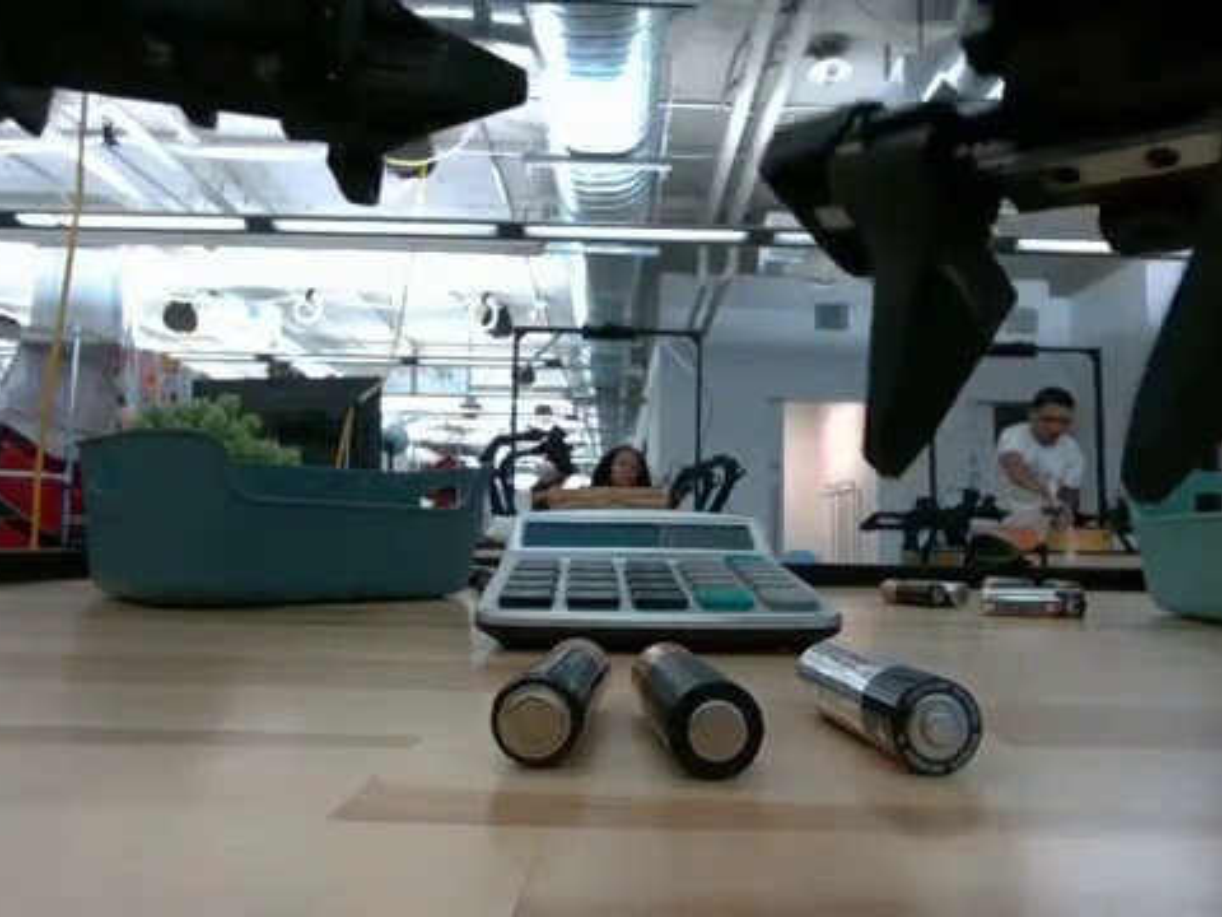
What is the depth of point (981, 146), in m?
0.207
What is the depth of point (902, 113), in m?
0.209
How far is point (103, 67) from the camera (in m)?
0.336
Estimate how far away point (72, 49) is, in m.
0.330
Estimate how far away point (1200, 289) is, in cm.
14.3
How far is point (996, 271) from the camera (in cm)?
21.8
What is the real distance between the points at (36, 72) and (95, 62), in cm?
2.9
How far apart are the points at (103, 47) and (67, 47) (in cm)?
1.4
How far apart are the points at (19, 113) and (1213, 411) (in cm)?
42.5
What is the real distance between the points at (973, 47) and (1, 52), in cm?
35.9
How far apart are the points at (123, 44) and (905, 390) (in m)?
0.334
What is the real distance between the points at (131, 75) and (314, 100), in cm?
7.1
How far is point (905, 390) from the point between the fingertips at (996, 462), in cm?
2.9
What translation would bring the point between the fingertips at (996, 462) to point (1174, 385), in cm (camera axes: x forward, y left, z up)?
-2.6, -1.9, 1.3
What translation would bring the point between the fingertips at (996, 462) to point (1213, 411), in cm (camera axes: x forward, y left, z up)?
-2.3, -2.7, 0.9
